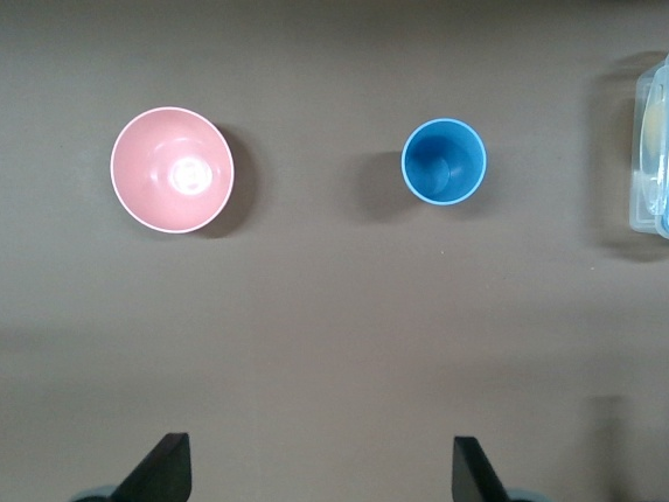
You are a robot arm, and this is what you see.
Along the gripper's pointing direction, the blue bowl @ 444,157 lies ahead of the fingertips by 38.4 cm.
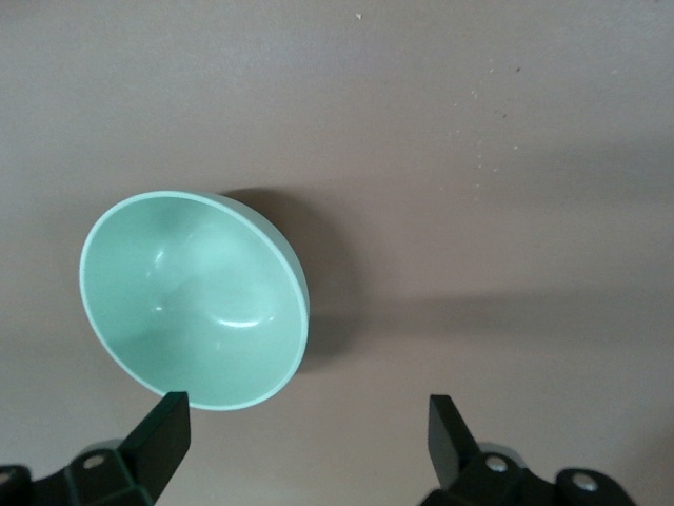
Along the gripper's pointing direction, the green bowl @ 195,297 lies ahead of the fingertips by 12.4 cm.
